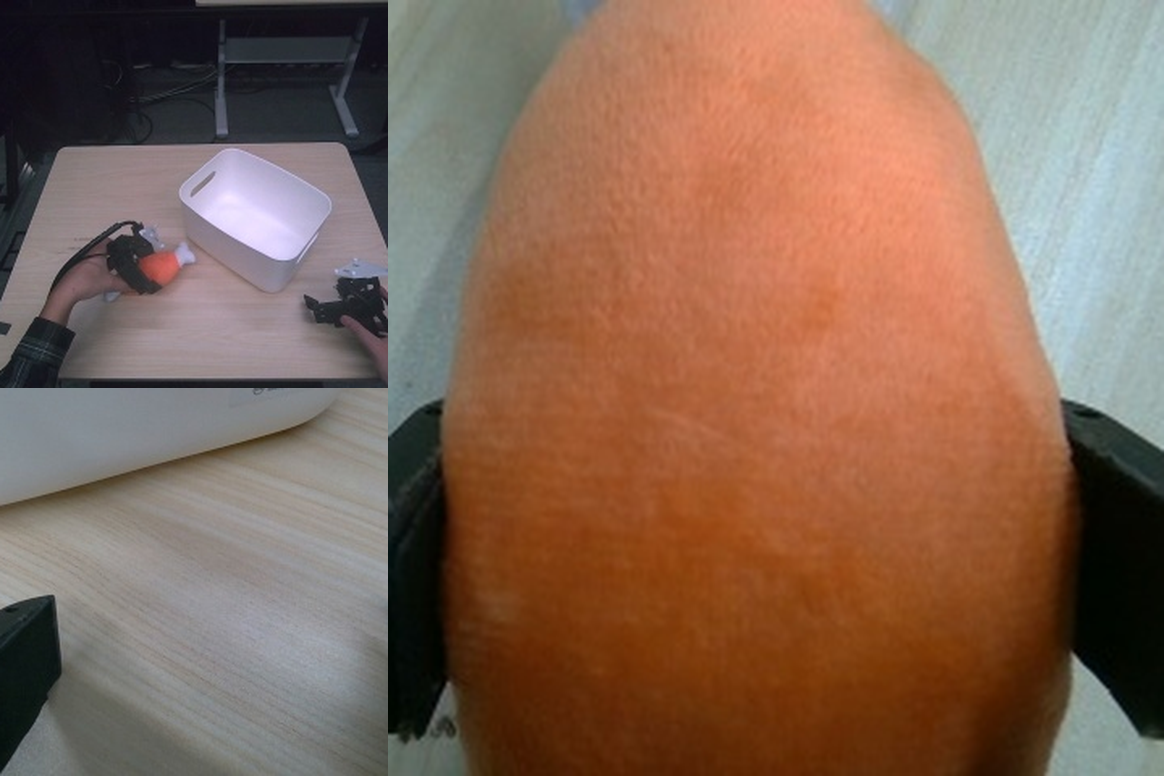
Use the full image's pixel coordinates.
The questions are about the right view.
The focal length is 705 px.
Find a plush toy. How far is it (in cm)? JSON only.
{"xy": [748, 325], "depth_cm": 6.4}
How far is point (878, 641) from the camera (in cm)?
6.3
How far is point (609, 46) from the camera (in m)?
0.074
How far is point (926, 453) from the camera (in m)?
0.065
